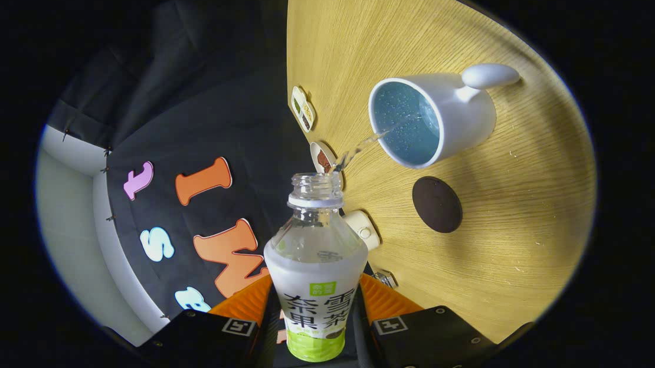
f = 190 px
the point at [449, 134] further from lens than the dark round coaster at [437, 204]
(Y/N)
N
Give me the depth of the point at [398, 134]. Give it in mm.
~181 millimetres
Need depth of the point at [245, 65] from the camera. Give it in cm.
~86.4 centimetres
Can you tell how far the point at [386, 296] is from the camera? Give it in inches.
~3.8 inches
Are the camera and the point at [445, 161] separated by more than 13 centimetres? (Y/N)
Y
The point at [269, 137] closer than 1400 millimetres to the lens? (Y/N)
Y
